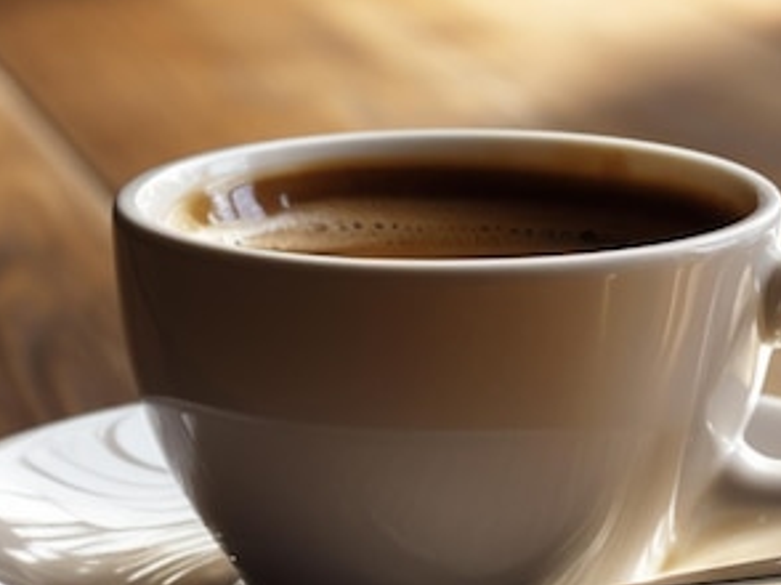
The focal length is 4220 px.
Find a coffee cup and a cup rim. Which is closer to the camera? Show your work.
Coffee cup: at (490, 370), depth ≈ 52.3 cm
Cup rim: at (439, 142), depth ≈ 57.9 cm
Comparison: 52.3 < 57.9
Answer: coffee cup
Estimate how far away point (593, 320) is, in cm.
52.6
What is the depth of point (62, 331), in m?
0.722
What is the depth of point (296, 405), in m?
0.527
